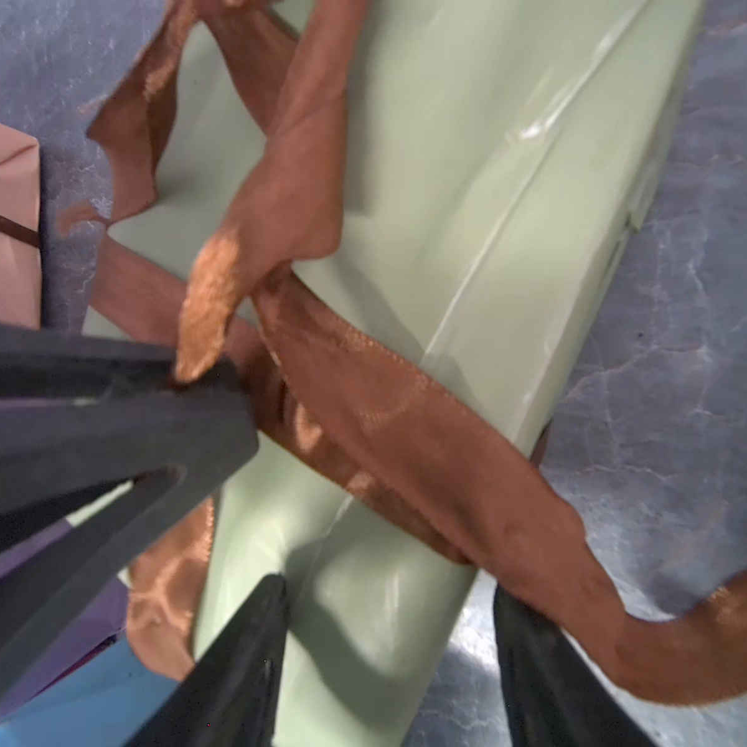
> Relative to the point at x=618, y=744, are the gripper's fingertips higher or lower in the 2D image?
higher
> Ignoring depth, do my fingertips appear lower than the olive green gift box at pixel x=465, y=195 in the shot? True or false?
true
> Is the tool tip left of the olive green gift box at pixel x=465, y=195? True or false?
true
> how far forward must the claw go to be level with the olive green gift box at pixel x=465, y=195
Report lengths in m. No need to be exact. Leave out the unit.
0.02
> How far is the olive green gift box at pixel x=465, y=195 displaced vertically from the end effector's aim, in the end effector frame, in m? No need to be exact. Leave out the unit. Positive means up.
0.08
